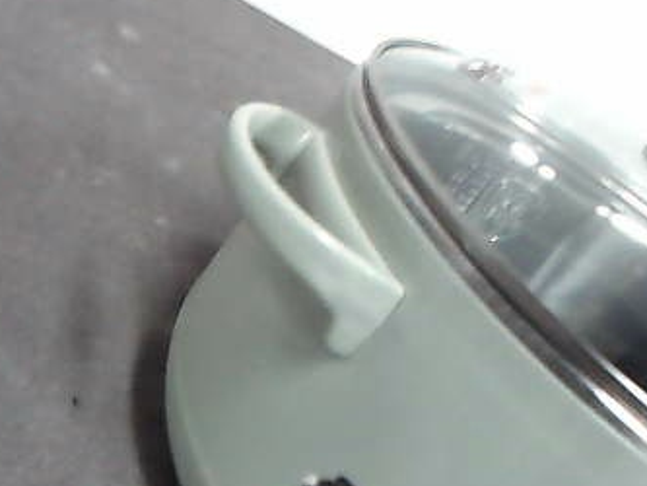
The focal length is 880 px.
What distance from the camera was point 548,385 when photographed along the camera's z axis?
0.19m

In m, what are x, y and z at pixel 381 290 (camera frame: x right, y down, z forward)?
(0.013, 0.011, 0.203)

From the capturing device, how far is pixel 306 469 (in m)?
0.22

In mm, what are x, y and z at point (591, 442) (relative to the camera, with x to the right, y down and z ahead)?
(56, 42, 182)

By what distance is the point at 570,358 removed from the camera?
0.610 ft

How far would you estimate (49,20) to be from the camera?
0.51m

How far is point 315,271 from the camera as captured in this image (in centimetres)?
20.0

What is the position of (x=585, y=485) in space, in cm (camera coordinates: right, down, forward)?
(5.6, 5.1, 18.4)

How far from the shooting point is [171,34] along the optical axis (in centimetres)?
60.7

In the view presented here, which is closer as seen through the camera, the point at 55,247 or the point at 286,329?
the point at 286,329

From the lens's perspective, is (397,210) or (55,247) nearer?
(397,210)

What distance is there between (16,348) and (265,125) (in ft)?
0.41

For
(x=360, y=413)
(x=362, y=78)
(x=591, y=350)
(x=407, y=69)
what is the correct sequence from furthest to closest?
(x=407, y=69), (x=362, y=78), (x=360, y=413), (x=591, y=350)

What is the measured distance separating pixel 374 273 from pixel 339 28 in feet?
2.08

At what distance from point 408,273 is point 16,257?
7.24 inches

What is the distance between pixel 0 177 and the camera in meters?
0.37

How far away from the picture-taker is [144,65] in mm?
540

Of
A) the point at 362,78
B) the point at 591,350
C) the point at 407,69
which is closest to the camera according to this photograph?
the point at 591,350

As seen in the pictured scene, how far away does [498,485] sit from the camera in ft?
0.63

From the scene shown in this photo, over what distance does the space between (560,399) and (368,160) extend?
0.272 ft

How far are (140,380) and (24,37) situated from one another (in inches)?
9.50

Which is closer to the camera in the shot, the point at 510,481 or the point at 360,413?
the point at 510,481

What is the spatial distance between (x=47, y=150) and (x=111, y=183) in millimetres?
31
